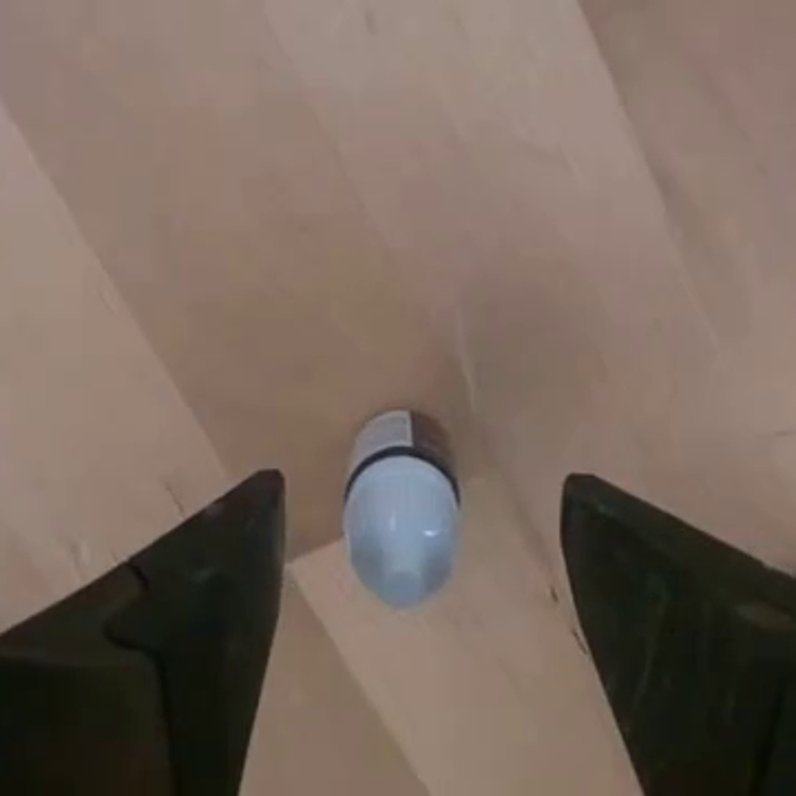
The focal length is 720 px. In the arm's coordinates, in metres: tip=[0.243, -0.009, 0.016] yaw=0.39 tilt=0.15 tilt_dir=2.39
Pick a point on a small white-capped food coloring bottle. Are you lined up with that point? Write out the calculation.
Small white-capped food coloring bottle: at (399, 525)
Where the gripper would land: (434, 522)
Gap right in the image ≈ -0.005 m
Gap up in the image ≈ 0.000 m
Image right, in the arm's axes = (cos(yaw), sin(yaw)) = (cos(0.39), sin(0.39)) = (0.925, 0.380)
Image up, in the arm's axes = (-sin(yaw), cos(yaw)) = (-0.380, 0.925)
Move = gap right · image right + gap up · image up = -0.005 · (0.925, 0.380) + 0.000 · (-0.380, 0.925) = (-0.005, -0.002) m
Goal = tip + move = (0.243, -0.009) + (-0.005, -0.002) = (0.238, -0.011) m
Length of the move = √((-0.005)² + (-0.002)²) = 0.005 m
Lined up (within 0.02 m)? 0.005 < 0.02, so yes
